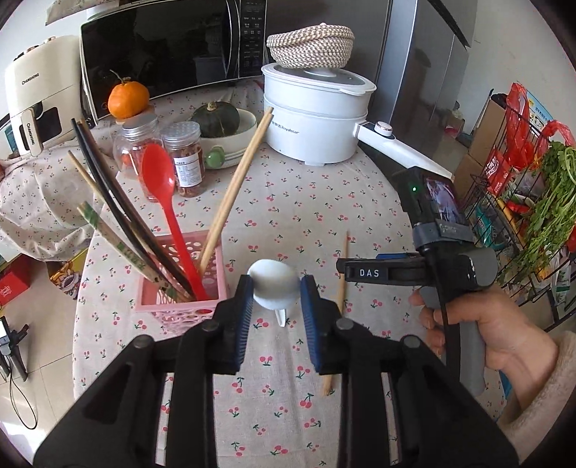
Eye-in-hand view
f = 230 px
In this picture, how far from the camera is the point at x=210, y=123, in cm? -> 35.4 centimeters
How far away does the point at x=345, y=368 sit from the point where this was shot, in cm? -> 6.7 centimeters
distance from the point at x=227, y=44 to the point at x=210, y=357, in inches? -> 23.5 inches
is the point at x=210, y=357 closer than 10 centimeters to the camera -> yes
